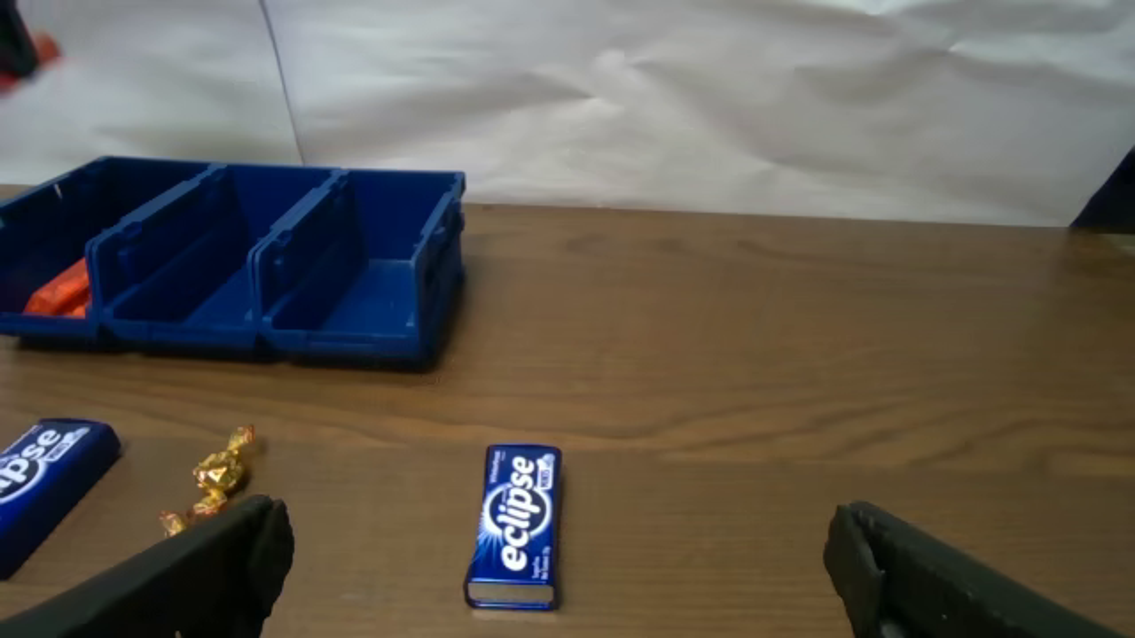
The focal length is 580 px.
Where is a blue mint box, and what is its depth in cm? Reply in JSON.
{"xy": [509, 578], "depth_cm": 24.1}
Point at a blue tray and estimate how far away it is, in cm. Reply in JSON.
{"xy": [254, 257], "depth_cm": 34.0}
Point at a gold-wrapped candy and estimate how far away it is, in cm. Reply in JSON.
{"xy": [222, 470], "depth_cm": 29.1}
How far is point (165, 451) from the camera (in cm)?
31.8
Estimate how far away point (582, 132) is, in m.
0.558
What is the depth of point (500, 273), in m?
0.492
